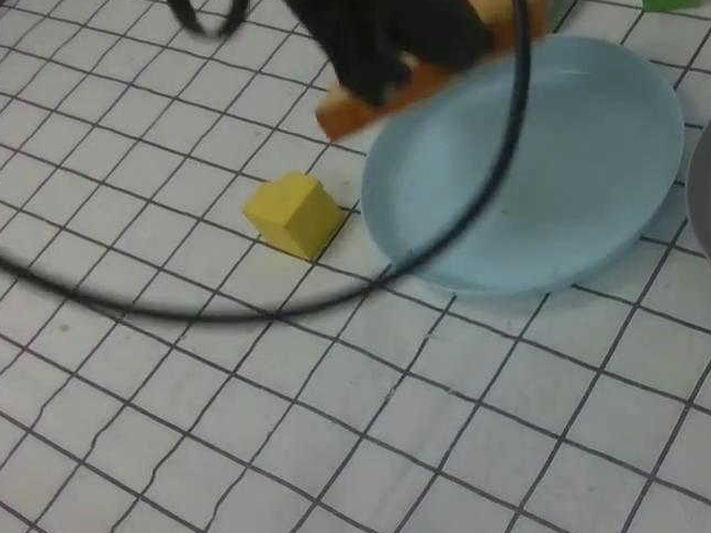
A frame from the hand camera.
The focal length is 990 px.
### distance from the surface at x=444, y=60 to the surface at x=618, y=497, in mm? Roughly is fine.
209 mm.

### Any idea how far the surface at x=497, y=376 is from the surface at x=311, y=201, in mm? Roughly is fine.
158 mm.

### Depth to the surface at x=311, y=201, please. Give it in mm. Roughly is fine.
581 mm.

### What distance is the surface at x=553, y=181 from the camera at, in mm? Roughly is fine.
556 mm.

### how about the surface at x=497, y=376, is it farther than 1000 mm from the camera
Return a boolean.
False

